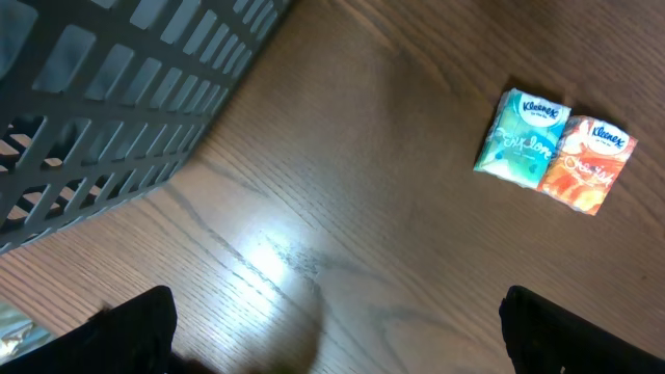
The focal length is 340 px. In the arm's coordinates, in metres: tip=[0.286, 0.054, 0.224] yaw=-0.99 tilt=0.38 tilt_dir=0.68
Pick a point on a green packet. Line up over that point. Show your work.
Green packet: pixel (517, 152)
Going straight down, the gripper lands at: (343, 203)
Error right in the image: about 0.148 m
Error up in the image: about 0.050 m
Image right, in the arm's axes = (cos(yaw), sin(yaw)) = (cos(-0.99), sin(-0.99)) = (0.549, -0.836)
Image up, in the arm's axes = (-sin(yaw), cos(yaw)) = (0.836, 0.549)
Move = error right * image right + error up * image up = 0.148 * (0.549, -0.836) + 0.050 * (0.836, 0.549) = (0.123, -0.096) m
Goal = tip + move = (0.286, 0.054) + (0.123, -0.096) = (0.409, -0.042) m
Length of the move = sqrt(0.123^2 + (-0.096)^2) = 0.156 m
Lined up before moving (within 0.02 m)? 0.156 >= 0.02, so no
